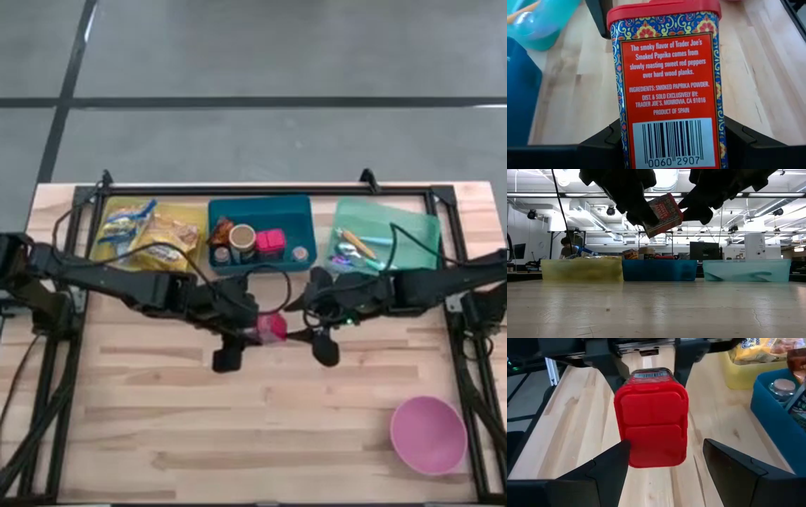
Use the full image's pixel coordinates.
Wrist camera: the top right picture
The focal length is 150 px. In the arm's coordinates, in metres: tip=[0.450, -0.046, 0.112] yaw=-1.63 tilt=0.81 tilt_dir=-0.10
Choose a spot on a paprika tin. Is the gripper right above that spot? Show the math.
Paprika tin: pixel (670, 80)
Spot straight below the gripper: (671, 112)
Gap right in the picture ≈ -0.007 m
Gap up in the picture ≈ -0.003 m
Picture right, in the arm's axes = (cos(yaw), sin(yaw)) = (cos(-1.63), sin(-1.63)) = (-0.059, -0.998)
Picture up, in the arm's axes = (-sin(yaw), cos(yaw)) = (0.998, -0.059)
Move = gap right * picture right + gap up * picture up = -0.007 * (-0.059, -0.998) + (-0.003) * (0.998, -0.059) = (-0.003, 0.007) m
New position = tip + move = (0.450, -0.046) + (-0.003, 0.007) = (0.447, -0.039) m
Distance to move = sqrt((-0.003)^2 + 0.007^2) = 0.008 m
Lined up (within 0.02 m)? 0.008 < 0.02, so yes
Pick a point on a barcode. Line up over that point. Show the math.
Barcode: pixel (673, 143)
Spot straight below the gripper: (671, 112)
Gap right in the picture ≈ -0.005 m
Gap up in the picture ≈ -0.025 m
Picture right, in the arm's axes = (cos(yaw), sin(yaw)) = (cos(-1.63), sin(-1.63)) = (-0.059, -0.998)
Picture up, in the arm's axes = (-sin(yaw), cos(yaw)) = (0.998, -0.059)
Move = gap right * picture right + gap up * picture up = -0.005 * (-0.059, -0.998) + (-0.025) * (0.998, -0.059) = (-0.025, 0.006) m
New position = tip + move = (0.450, -0.046) + (-0.025, 0.006) = (0.425, -0.040) m
Distance to move = sqrt((-0.025)^2 + 0.006^2) = 0.026 m
Already lined up (within 0.02 m)? 0.026 >= 0.02, so no
